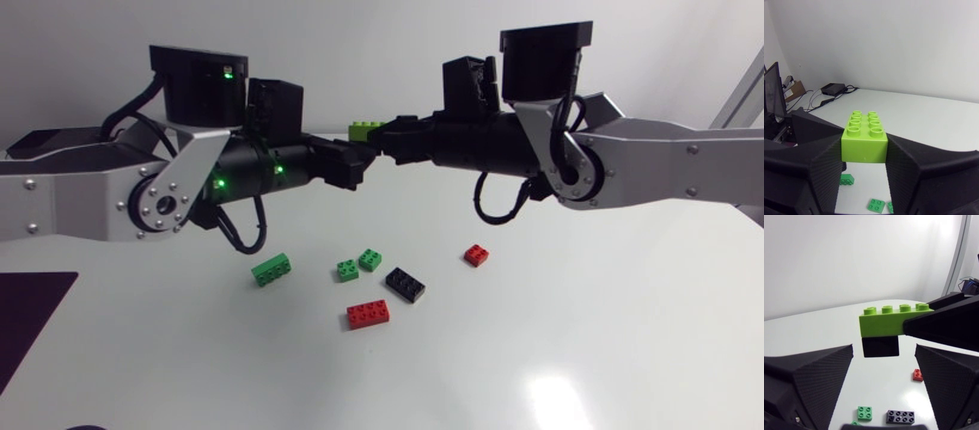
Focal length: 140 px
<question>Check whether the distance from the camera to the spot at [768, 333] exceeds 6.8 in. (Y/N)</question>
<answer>Y</answer>
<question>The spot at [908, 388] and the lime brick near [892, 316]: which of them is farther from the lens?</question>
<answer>spot at [908, 388]</answer>
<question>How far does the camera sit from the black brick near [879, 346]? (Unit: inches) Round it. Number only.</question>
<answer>5</answer>
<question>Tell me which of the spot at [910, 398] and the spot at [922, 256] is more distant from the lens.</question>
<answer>spot at [922, 256]</answer>
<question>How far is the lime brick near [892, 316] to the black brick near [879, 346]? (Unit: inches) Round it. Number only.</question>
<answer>1</answer>
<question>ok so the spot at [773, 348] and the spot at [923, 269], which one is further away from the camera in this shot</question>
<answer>spot at [923, 269]</answer>
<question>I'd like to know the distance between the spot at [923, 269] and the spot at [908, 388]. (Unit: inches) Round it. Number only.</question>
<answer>33</answer>
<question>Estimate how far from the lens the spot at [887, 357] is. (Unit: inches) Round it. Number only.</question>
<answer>17</answer>
